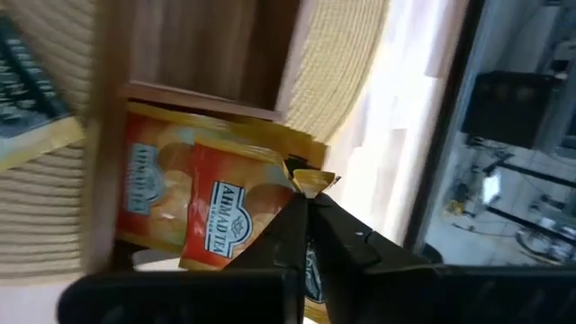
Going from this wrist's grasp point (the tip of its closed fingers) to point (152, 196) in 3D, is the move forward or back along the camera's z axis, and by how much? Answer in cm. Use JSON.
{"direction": "forward", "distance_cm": 1.8}

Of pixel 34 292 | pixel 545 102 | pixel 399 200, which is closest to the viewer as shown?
pixel 34 292

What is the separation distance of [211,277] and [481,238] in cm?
351.8

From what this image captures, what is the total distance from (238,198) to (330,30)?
0.147 meters

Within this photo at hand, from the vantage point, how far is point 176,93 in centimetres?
12.3

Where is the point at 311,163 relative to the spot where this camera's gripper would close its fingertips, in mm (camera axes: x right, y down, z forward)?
(1, -17, 18)

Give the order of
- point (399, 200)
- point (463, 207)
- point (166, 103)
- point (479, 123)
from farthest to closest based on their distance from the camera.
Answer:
point (463, 207) > point (479, 123) > point (399, 200) > point (166, 103)

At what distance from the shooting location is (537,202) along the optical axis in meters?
2.793

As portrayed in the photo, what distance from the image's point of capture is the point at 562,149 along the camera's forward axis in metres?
2.029

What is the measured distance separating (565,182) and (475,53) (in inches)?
122.82

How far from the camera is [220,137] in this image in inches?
4.77

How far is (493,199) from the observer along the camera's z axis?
268.3cm

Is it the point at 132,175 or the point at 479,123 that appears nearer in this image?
the point at 132,175

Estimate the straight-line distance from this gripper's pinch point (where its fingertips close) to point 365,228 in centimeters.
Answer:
3.2

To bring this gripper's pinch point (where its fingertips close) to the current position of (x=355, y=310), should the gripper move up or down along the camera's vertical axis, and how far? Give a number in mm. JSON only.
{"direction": "down", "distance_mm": 16}

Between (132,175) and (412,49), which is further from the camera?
(412,49)

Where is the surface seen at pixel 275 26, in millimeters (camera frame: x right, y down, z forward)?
(-5, -68, 150)

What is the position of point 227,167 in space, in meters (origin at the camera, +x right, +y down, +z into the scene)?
(-0.023, 0.003, 0.116)

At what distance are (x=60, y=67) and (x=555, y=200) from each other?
3.653 m

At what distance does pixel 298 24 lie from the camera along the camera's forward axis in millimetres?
135

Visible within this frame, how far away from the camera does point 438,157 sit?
0.347 metres

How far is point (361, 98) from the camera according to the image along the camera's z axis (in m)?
0.249

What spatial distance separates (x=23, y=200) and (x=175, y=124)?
0.258ft

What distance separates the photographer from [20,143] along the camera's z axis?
12.1 cm

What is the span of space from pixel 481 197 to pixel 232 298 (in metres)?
3.182

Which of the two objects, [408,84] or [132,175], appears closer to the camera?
[132,175]

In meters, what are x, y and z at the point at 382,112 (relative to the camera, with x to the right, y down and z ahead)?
(0.090, -0.044, 0.274)
